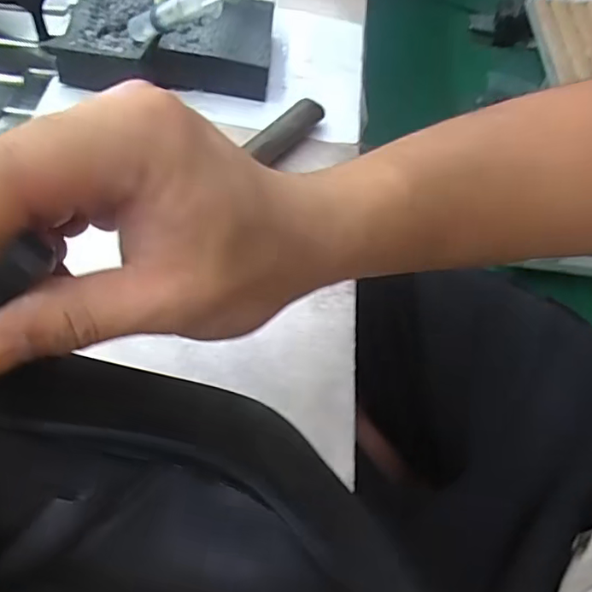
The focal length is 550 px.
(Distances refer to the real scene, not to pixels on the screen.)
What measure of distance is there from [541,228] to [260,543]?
19.9 cm

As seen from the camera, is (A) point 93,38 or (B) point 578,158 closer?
(B) point 578,158

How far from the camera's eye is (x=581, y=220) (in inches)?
11.07

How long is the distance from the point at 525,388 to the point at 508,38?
1706mm

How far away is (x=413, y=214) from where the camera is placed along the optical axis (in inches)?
8.78

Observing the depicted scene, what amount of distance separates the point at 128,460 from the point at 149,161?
93mm

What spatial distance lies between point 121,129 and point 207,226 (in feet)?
0.121

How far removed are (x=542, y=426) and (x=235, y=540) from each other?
38.7 centimetres

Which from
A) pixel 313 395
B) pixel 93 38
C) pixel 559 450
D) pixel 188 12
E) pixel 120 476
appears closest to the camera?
pixel 120 476

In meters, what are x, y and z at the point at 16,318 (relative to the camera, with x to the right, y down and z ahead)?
(-0.080, 0.006, 0.150)

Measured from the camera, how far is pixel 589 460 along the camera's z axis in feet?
1.561

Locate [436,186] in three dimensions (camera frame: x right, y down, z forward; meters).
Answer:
(0.057, -0.045, 0.233)

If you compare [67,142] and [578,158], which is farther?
[578,158]

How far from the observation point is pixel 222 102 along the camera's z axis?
0.430 meters

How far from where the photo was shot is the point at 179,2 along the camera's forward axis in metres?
0.372

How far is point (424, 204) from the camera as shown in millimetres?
226

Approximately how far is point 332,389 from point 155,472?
5.74 inches

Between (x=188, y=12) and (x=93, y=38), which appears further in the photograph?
(x=93, y=38)

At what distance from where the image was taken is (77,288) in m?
0.161

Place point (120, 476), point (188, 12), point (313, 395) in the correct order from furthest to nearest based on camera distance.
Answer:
point (188, 12) → point (313, 395) → point (120, 476)

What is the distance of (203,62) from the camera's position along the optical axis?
1.369ft

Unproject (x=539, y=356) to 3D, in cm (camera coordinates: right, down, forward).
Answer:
(20.6, 5.2, 48.6)

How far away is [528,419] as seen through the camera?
19.28 inches
